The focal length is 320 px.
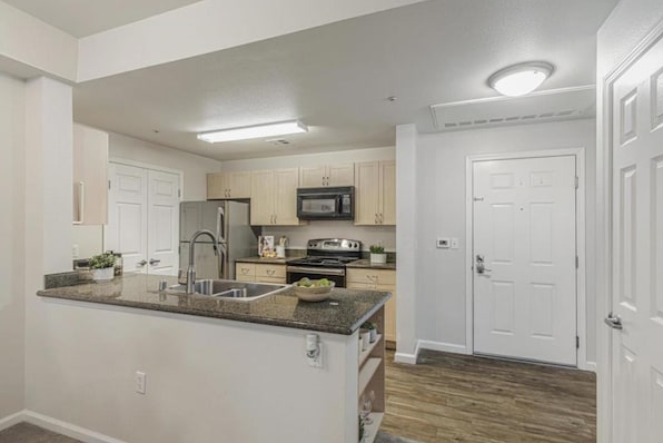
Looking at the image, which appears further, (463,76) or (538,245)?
(538,245)

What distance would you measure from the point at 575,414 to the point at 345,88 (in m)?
2.93

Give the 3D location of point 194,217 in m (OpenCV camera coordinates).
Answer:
(-1.83, -0.05, 4.34)

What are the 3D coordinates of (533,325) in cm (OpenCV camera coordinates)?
(202, 104, 316)

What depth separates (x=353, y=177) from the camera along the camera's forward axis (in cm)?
409

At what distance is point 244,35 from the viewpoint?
1.83 m

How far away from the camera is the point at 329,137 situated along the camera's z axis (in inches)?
150

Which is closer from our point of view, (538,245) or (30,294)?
(30,294)

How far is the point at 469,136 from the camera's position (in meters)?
3.39

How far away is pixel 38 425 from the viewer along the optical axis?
2.19 metres

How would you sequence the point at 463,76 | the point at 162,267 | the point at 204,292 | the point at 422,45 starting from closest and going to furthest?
1. the point at 422,45
2. the point at 463,76
3. the point at 204,292
4. the point at 162,267

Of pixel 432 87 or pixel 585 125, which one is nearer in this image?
pixel 432 87

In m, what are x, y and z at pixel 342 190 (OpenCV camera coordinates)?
(0.14, -0.38, 4.05)

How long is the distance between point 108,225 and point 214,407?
274cm

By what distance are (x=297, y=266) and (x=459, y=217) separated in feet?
6.43

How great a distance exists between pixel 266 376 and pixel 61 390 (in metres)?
1.59

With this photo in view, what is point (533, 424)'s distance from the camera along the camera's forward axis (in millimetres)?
2179

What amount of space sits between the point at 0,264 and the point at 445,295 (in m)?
3.71

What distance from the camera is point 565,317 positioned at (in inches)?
120

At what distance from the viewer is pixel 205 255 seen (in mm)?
4294

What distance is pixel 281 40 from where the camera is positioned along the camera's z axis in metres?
1.80

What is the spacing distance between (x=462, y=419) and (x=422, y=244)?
68.9 inches

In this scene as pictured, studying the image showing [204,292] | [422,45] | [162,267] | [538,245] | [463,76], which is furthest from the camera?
[162,267]
